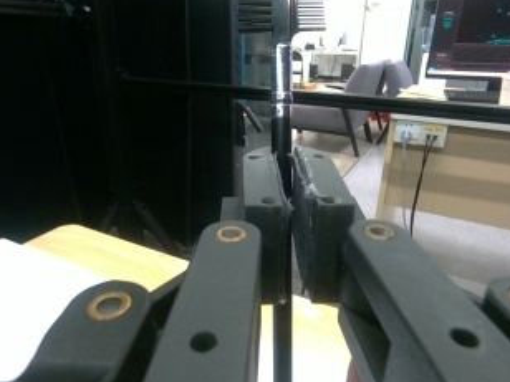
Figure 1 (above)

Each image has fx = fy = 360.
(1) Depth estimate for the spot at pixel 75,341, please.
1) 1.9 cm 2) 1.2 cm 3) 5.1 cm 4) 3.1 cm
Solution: 3
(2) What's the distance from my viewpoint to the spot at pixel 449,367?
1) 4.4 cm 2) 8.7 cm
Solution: 1
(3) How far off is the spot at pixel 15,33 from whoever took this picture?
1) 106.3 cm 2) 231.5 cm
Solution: 1
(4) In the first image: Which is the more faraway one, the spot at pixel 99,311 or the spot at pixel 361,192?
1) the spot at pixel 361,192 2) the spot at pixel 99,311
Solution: 1
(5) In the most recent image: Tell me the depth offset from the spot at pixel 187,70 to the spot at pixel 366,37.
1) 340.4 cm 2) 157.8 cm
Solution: 1
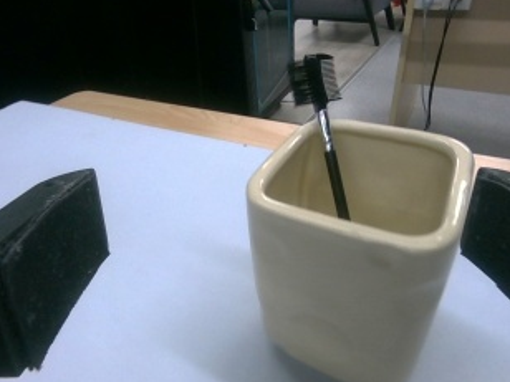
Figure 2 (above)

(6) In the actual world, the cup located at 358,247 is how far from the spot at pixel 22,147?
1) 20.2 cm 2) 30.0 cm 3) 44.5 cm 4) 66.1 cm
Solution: 3
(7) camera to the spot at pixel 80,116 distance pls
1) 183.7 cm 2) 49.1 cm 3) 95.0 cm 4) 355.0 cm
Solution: 2
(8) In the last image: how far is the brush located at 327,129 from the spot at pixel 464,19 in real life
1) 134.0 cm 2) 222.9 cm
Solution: 1
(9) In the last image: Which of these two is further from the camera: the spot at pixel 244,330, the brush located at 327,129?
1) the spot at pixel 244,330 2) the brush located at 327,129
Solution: 1
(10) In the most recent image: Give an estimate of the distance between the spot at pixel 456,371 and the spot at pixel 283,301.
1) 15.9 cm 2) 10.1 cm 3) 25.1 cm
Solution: 2
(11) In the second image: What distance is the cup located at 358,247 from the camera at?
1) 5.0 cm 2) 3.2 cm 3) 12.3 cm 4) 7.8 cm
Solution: 3
